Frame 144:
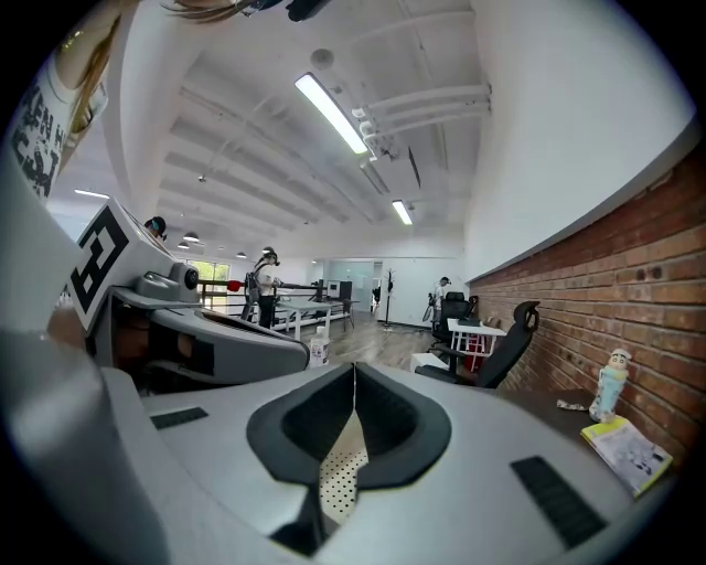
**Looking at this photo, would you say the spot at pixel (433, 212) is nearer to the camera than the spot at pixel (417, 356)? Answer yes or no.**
No

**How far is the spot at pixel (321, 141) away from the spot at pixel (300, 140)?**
Best guess: 0.37 m.

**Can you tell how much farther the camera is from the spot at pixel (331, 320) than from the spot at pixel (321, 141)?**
It's 2.82 m deeper.

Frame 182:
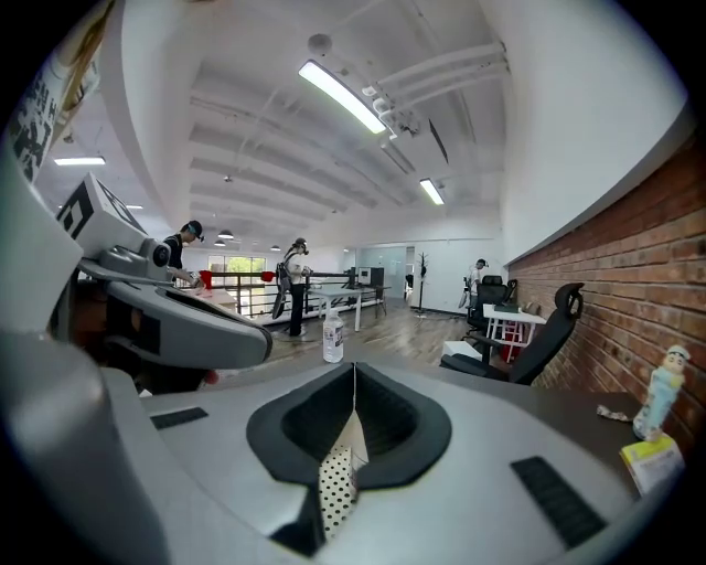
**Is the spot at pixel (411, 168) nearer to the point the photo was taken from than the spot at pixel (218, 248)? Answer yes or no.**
Yes

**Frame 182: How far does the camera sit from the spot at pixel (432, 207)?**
Around 4.55 m.

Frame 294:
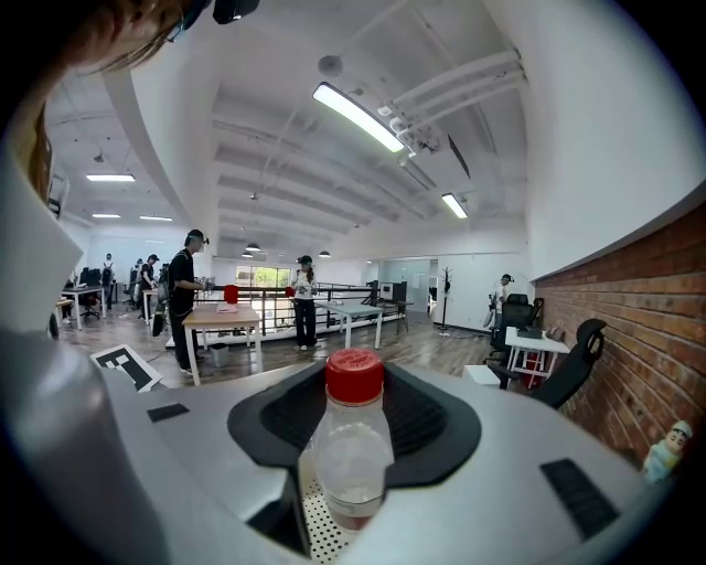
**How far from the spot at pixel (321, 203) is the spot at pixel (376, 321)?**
Around 4.07 m, point to point.

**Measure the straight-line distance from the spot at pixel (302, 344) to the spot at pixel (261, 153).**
Approximately 3.78 m.

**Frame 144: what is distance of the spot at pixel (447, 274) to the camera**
4.36 m or so.

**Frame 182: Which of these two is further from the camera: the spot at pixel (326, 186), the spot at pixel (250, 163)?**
The spot at pixel (326, 186) is the more distant one.

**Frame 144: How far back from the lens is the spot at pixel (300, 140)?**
Around 2.28 m.

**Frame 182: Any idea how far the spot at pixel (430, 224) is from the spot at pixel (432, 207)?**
That's roughly 0.56 m.

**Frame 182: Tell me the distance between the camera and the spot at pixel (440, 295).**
4.48 m, roughly.

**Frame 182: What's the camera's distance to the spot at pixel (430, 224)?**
Looks like 4.62 m.

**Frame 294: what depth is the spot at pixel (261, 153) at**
It's about 2.54 m away.

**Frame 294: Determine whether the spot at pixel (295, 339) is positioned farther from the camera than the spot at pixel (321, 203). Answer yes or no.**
No

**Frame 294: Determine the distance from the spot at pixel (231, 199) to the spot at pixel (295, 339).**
My estimate is 4.80 m.

